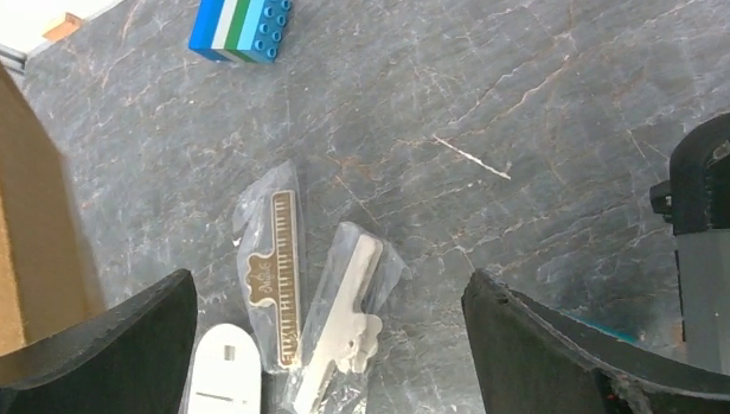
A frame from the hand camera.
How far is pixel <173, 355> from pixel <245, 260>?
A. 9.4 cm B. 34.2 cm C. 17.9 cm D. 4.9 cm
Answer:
B.
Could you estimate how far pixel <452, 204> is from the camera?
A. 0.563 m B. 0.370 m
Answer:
B.
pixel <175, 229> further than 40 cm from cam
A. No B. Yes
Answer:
B.
